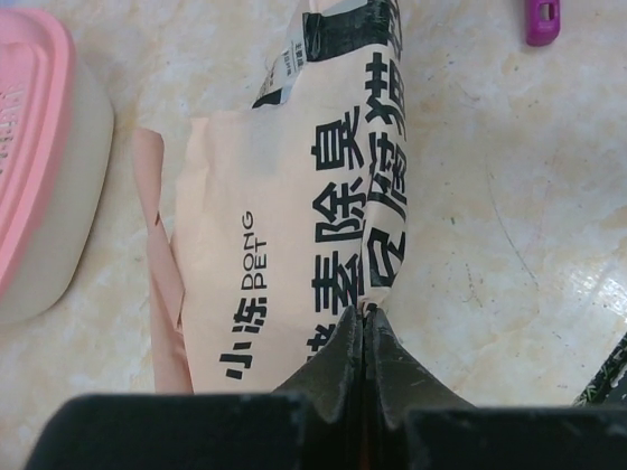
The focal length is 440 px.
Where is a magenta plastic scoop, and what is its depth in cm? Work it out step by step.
Position in the image: (541, 34)
Edges: (526, 20), (559, 20)
Size in the image = 559 - 526 = 33 px
Actual size ≈ 2.3 cm
Distance = focal length × actual size / size in the image = 440 × 2.3 / 33 = 30.7 cm
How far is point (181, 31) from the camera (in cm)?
42.9
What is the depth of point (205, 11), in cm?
42.7
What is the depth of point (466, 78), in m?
0.34
